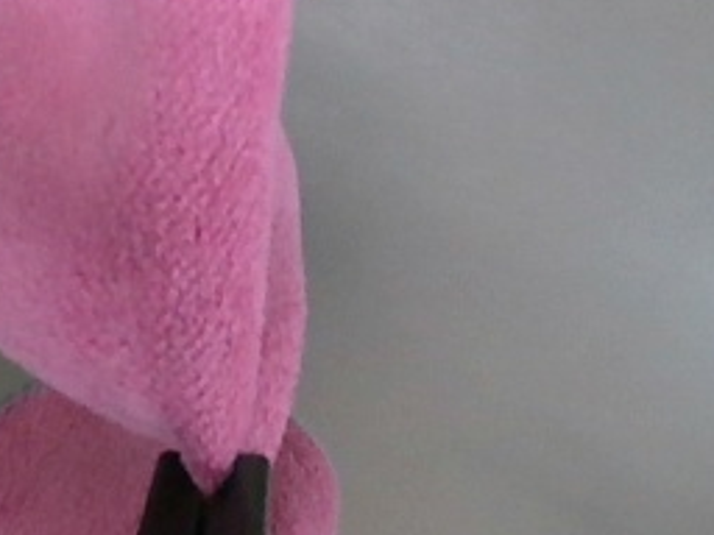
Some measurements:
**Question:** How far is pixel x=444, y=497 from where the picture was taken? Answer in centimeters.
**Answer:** Roughly 69.5 cm.

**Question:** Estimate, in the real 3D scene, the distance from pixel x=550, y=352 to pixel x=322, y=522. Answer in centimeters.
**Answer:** Roughly 51.6 cm in a straight line.

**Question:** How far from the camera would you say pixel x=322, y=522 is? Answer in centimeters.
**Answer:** It's about 17.3 cm away.

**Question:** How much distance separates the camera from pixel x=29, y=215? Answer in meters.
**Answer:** About 0.154 m.

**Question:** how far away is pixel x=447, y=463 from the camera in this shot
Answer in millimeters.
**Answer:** That's 681 mm.

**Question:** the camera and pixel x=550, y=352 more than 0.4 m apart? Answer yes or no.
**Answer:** yes

